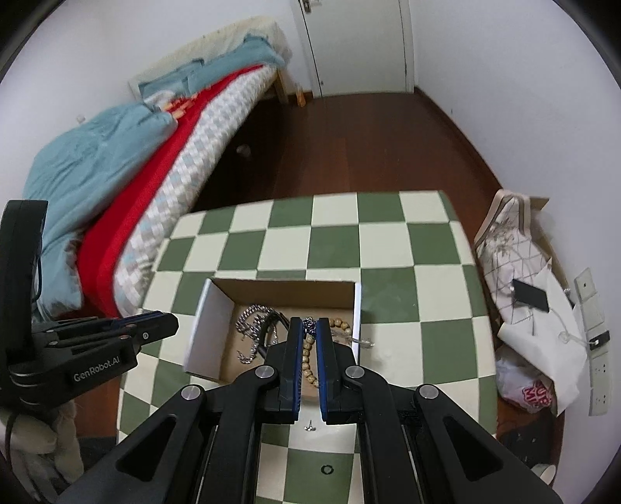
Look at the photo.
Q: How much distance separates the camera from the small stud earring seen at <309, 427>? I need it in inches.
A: 8.7
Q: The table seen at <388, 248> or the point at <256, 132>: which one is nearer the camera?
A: table seen at <388, 248>
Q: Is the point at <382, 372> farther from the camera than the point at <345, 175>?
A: No
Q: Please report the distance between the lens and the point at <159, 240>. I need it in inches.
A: 18.3
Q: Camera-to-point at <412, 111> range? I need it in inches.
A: 54.5
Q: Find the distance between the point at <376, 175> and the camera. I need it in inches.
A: 41.0
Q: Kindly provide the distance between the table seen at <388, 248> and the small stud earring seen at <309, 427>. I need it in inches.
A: 10.0
